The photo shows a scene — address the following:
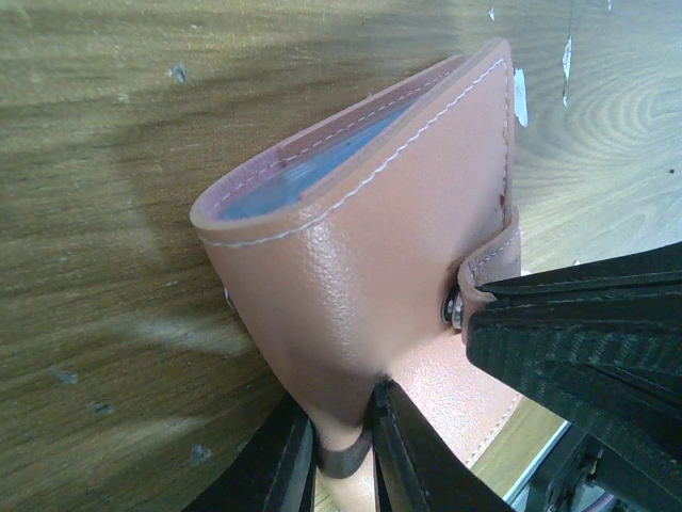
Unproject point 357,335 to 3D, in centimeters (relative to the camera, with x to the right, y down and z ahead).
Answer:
(0.3, 1.4, 7.6)

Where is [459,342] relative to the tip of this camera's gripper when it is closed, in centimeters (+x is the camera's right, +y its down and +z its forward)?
(3.1, -1.2, 1.5)

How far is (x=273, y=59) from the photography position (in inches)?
2.73

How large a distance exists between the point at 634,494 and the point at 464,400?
0.249m

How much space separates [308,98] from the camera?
76 mm

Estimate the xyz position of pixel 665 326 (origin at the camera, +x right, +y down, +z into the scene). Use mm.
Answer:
(53, 11, 67)

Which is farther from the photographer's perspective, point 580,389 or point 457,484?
point 580,389

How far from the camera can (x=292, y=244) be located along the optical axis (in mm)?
62

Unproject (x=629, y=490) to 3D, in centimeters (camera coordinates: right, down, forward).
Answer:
(19.5, 15.4, 27.8)

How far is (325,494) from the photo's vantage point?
4.34 inches

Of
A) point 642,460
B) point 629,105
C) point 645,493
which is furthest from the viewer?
point 645,493

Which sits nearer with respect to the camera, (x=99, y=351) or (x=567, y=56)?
(x=99, y=351)

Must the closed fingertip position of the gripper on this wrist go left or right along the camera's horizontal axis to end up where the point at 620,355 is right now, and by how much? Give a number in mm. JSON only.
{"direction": "right", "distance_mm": 48}

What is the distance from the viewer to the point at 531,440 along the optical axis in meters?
0.236

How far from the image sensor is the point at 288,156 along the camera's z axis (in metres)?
0.074

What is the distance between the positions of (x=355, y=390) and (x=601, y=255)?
0.209 m

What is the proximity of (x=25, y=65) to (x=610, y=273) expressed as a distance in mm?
97

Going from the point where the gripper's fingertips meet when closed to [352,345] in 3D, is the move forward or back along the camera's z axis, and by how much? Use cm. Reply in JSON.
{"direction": "back", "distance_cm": 1.9}

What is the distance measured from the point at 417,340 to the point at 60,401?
68 millimetres

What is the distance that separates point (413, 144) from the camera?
74 mm

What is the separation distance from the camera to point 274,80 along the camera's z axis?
7.1 cm

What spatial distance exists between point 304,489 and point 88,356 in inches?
1.93

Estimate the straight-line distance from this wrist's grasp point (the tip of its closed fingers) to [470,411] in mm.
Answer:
51

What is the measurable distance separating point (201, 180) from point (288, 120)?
1.9 cm

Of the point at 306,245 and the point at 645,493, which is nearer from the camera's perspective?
the point at 306,245

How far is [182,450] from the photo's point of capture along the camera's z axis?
7.8 centimetres

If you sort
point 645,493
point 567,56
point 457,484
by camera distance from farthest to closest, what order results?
1. point 645,493
2. point 567,56
3. point 457,484
